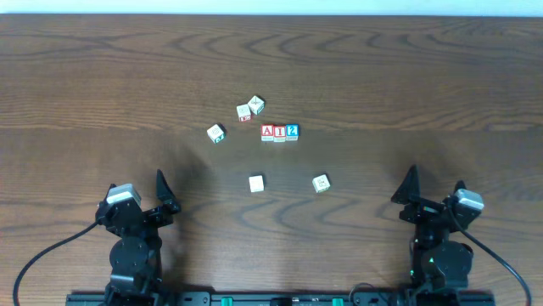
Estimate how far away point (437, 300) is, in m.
0.634
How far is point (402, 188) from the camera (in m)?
0.738
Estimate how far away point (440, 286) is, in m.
0.590
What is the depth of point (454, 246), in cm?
59.5
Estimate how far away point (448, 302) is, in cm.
63.2
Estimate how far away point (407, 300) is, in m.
0.648
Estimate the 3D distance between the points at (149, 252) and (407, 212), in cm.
45.0
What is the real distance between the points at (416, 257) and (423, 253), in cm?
3.8
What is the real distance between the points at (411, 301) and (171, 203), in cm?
44.3
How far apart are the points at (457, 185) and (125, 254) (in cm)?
61.0
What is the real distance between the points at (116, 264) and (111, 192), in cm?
19.7
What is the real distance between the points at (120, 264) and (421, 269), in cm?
48.4
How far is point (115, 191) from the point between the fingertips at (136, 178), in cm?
4.7
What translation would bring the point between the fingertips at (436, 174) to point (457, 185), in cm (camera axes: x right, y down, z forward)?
4.2, 2.2, 0.2
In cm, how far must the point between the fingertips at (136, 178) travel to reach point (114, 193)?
5.0
